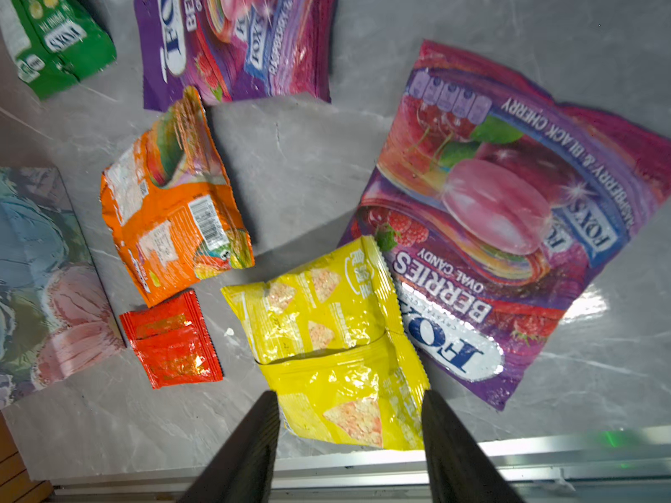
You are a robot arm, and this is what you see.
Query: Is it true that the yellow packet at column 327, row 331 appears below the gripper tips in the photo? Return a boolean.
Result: False
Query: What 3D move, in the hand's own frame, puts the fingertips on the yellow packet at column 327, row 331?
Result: Left: 12 millimetres, down: 33 millimetres and forward: 68 millimetres
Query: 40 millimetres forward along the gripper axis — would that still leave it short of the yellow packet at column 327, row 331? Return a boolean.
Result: True
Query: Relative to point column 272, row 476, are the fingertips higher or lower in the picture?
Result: Higher
